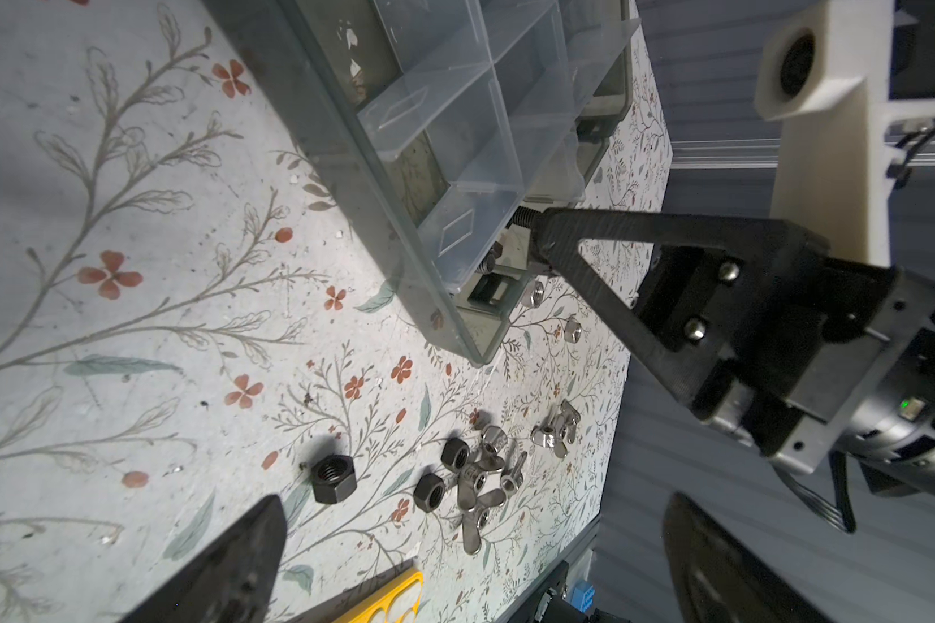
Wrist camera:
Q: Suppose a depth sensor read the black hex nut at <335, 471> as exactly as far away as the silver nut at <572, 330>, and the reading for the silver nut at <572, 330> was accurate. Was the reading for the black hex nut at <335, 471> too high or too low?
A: too high
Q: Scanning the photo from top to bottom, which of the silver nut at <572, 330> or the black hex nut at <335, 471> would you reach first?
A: the silver nut
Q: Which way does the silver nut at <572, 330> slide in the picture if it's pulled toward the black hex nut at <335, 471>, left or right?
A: left
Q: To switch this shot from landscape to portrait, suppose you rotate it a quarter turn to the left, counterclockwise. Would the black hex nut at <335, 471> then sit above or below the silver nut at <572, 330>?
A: below
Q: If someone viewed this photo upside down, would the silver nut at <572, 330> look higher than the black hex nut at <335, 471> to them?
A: no
